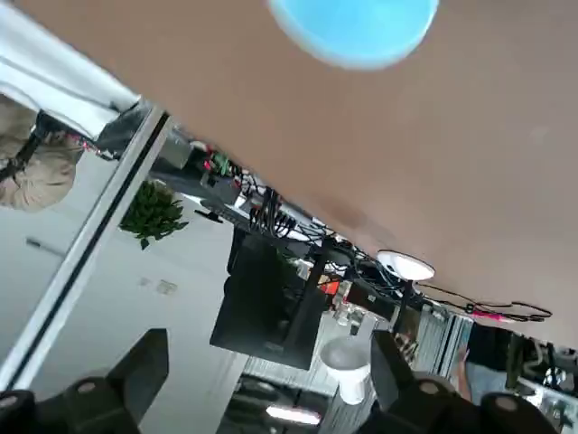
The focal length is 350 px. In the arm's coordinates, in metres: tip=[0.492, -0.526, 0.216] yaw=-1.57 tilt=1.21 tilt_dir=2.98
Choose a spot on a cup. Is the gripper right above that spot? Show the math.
Cup: pixel (355, 26)
Going straight down, the gripper lands at: (411, 9)
Gap right in the image: about -0.029 m
Gap up in the image: about -0.016 m
Image right, in the arm's axes = (cos(yaw), sin(yaw)) = (cos(-1.57), sin(-1.57)) = (0.001, -1.000)
Image up, in the arm's axes = (-sin(yaw), cos(yaw)) = (1.000, 0.001)
Move = gap right * image right + gap up * image up = -0.029 * (0.001, -1.000) + (-0.016) * (1.000, 0.001) = (-0.016, 0.029) m
Target = tip + move = (0.492, -0.526) + (-0.016, 0.029) = (0.476, -0.497) m
Length of the move = sqrt((-0.016)^2 + 0.029^2) = 0.033 m
Lined up (within 0.02 m)? 0.033 >= 0.02, so no
